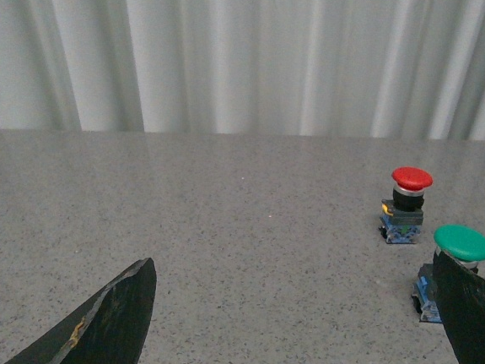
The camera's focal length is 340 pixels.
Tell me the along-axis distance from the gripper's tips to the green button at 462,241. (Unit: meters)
0.117 meters
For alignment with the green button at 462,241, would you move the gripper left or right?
right
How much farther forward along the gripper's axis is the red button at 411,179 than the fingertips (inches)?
8.3 inches
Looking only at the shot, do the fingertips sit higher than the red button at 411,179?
no
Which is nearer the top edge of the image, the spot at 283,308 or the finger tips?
the finger tips
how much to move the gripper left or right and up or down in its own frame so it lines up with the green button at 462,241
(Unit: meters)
0.141 meters to the right, 0.087 meters down
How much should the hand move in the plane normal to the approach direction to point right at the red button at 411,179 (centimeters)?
13.9 centimeters to the right, 8.3 centimeters down
